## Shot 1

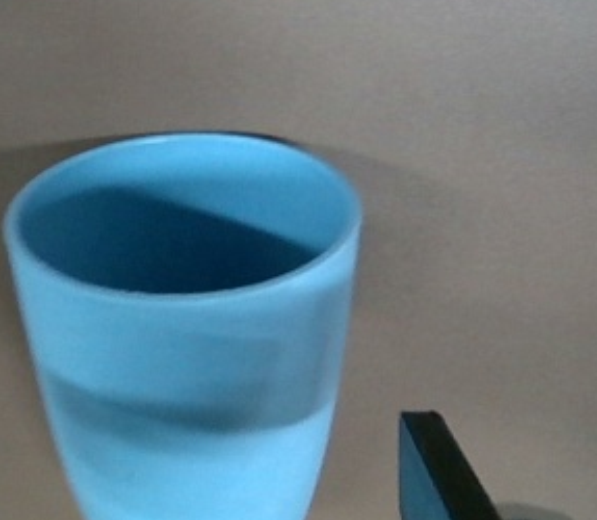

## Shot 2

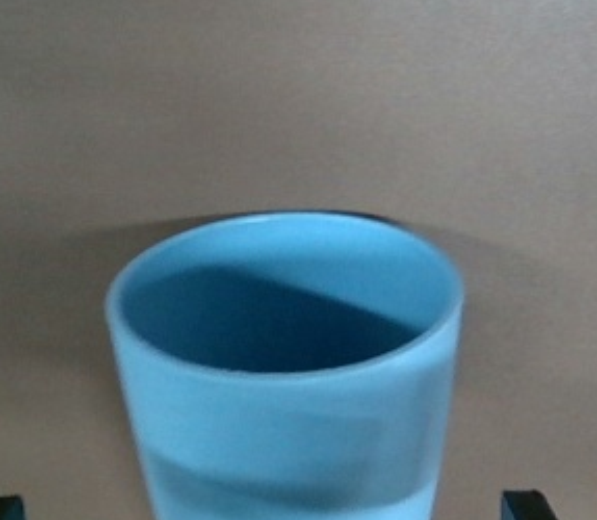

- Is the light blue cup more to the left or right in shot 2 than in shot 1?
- Right
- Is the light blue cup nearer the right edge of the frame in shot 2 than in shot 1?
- Yes
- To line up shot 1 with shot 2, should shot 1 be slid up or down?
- Down
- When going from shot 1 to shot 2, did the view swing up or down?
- Up
